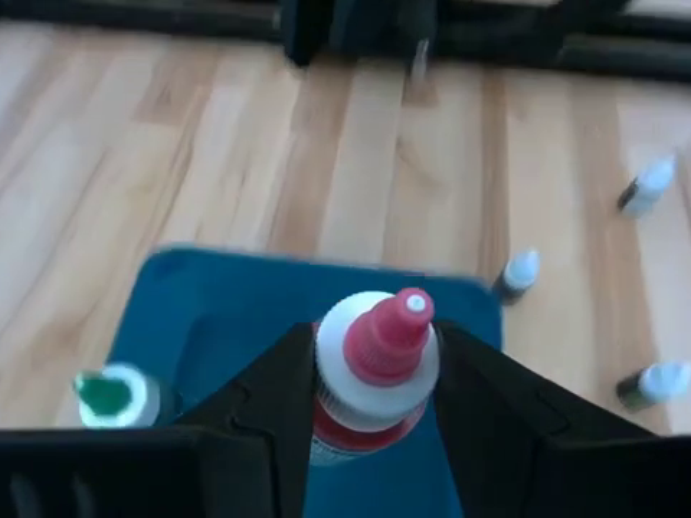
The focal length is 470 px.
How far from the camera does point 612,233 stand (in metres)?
0.335

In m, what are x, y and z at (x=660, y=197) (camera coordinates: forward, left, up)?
(0.352, -0.236, 0.046)

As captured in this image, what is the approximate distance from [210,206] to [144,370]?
0.141 m

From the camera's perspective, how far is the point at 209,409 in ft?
0.213

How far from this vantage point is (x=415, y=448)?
0.263 m

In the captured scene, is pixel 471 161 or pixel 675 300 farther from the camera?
pixel 471 161

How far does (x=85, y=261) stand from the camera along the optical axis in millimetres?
322

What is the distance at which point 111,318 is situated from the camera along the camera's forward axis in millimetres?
301

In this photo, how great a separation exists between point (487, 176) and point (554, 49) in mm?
147

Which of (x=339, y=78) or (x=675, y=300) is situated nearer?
(x=675, y=300)

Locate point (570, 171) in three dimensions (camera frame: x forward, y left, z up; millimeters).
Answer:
(364, -175, 68)

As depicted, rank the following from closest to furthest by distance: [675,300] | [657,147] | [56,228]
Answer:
[675,300]
[56,228]
[657,147]

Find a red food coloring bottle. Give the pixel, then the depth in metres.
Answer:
(367, 377), 0.090 metres

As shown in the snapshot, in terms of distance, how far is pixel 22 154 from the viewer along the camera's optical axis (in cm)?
37.1

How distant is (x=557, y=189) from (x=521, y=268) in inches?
4.54

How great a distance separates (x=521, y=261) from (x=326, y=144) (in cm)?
18.3

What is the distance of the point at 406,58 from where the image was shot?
1.387 feet

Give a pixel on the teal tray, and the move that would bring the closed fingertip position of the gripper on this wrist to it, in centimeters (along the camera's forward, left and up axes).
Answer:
(218, 311), offset (19.1, 9.1, -1.4)

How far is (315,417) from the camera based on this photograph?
0.104 meters
